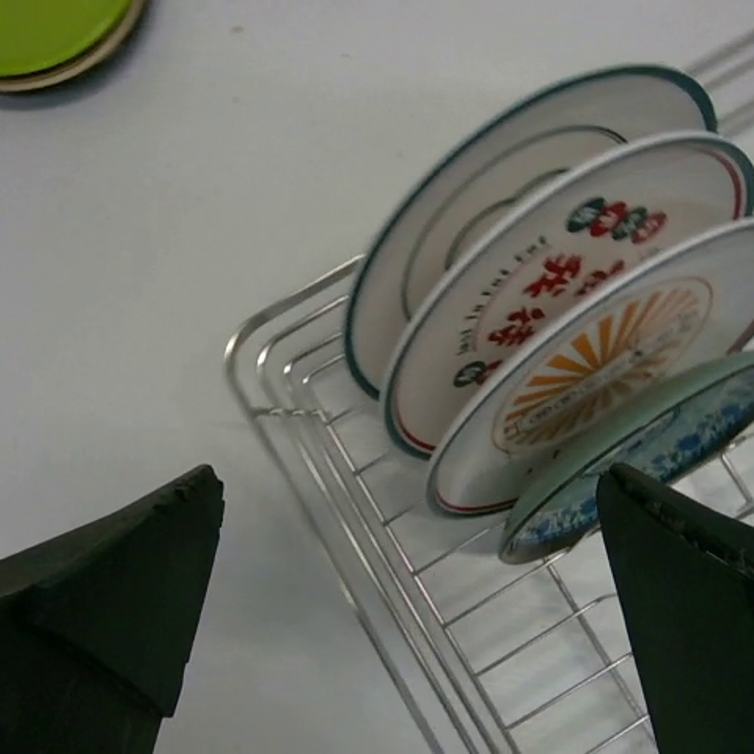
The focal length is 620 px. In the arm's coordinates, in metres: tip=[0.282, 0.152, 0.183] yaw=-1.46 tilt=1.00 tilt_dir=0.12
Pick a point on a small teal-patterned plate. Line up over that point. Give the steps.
Small teal-patterned plate: at (657, 446)
Spot straight below the gripper: (417, 479)
Gap right in the image ≈ 0.118 m
Gap up in the image ≈ 0.014 m
Image right, in the arm's axes = (cos(yaw), sin(yaw)) = (cos(-1.46), sin(-1.46)) = (0.111, -0.994)
Image up, in the arm's axes = (-sin(yaw), cos(yaw)) = (0.994, 0.111)
Move = gap right · image right + gap up · image up = 0.118 · (0.111, -0.994) + 0.014 · (0.994, 0.111) = (0.027, -0.116) m
Goal = tip + move = (0.282, 0.152) + (0.027, -0.116) = (0.309, 0.036) m
Distance to move = √(0.027² + (-0.116)²) = 0.119 m
Lined up before the move (within 0.02 m)? 0.119 ≥ 0.02, so no
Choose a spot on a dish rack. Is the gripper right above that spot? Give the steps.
Dish rack: at (508, 658)
Spot straight below the gripper: (417, 479)
Gap right in the image ≈ 0.047 m
Gap up in the image ≈ -0.095 m
Image right, in the arm's axes = (cos(yaw), sin(yaw)) = (cos(-1.46), sin(-1.46)) = (0.111, -0.994)
Image up, in the arm's axes = (-sin(yaw), cos(yaw)) = (0.994, 0.111)
Move = gap right · image right + gap up · image up = 0.047 · (0.111, -0.994) + (-0.095) · (0.994, 0.111) = (-0.089, -0.057) m
Goal = tip + move = (0.282, 0.152) + (-0.089, -0.057) = (0.193, 0.095) m
Distance to move = √((-0.089)² + (-0.057)²) = 0.106 m
Lined up (within 0.02 m)? 0.106 ≥ 0.02, so no
